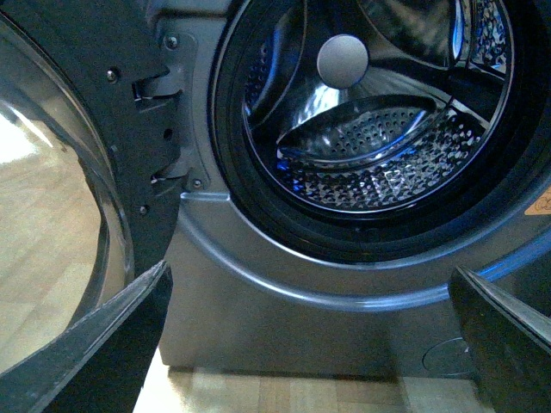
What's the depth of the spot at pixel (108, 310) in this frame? Roughly 7.6 cm.
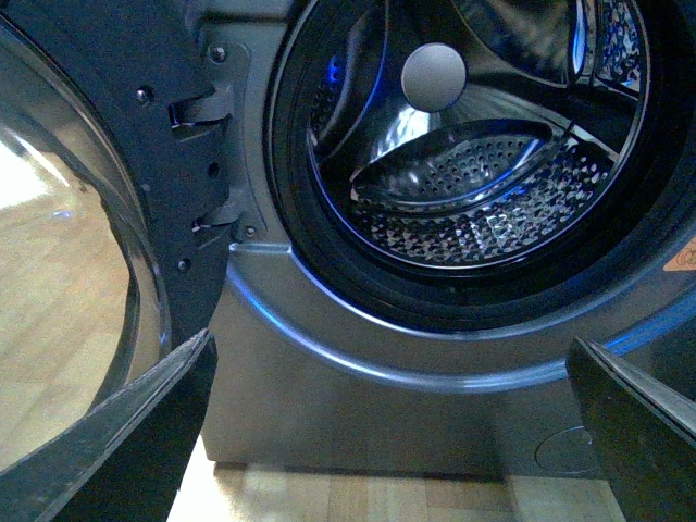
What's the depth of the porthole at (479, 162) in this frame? Roughly 77.0 cm.
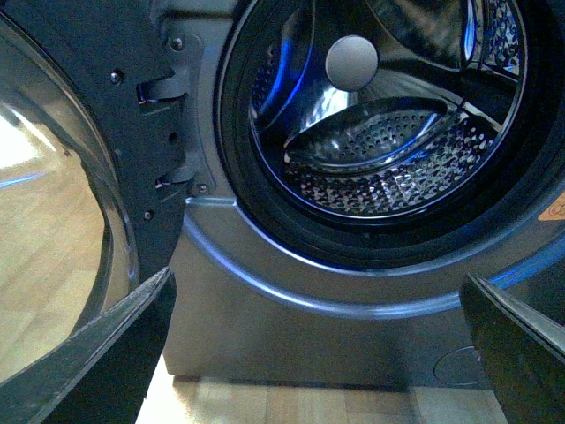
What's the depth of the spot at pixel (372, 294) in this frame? Roughly 49.6 cm.
